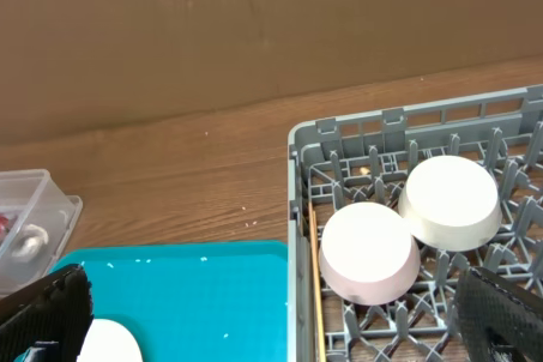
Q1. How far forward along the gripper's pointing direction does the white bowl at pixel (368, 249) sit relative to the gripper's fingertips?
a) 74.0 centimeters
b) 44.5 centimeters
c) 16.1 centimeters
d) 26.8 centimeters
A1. d)

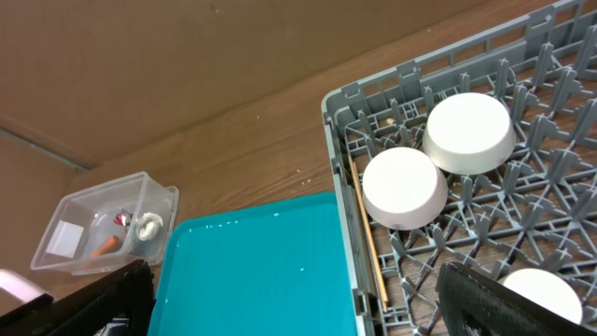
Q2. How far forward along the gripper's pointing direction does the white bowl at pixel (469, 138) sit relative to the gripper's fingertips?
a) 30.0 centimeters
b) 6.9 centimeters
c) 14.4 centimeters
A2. a)

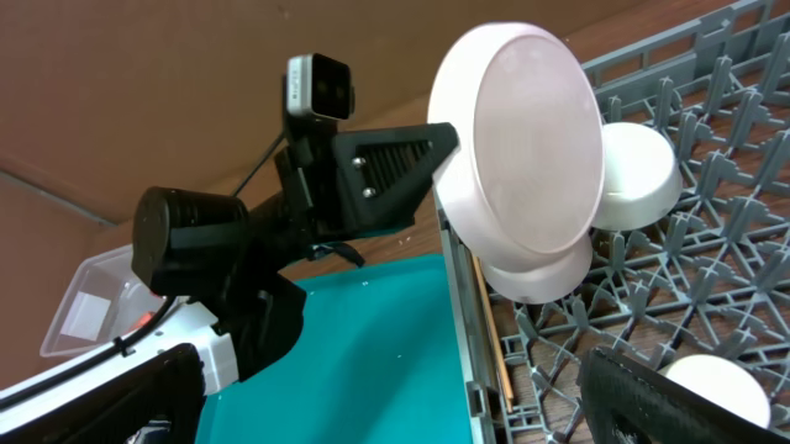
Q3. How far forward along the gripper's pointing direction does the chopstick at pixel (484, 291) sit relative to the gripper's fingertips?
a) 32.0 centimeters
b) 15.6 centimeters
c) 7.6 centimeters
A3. a)

